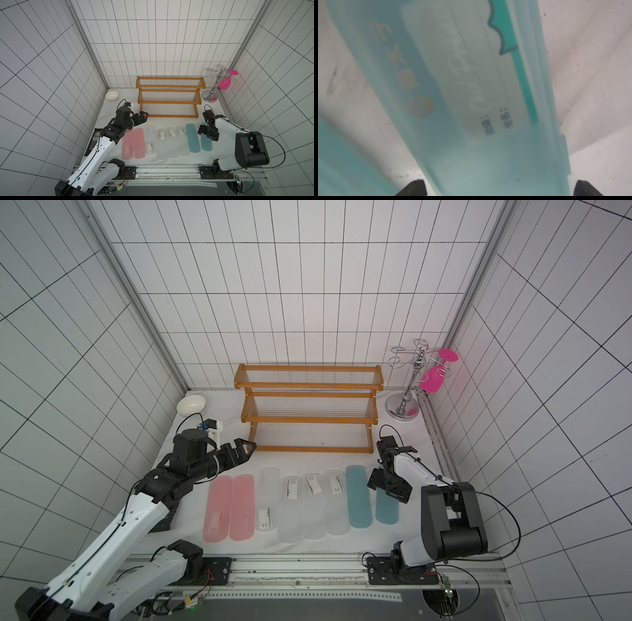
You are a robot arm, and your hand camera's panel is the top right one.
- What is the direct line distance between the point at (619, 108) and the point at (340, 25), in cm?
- 14.7 centimeters
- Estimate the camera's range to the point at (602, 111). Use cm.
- 8.7 centimeters
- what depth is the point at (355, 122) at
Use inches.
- 3.9 inches
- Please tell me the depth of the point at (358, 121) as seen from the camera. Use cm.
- 10.0 centimeters
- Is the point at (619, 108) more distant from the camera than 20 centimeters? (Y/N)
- N
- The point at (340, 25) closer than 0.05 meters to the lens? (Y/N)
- N
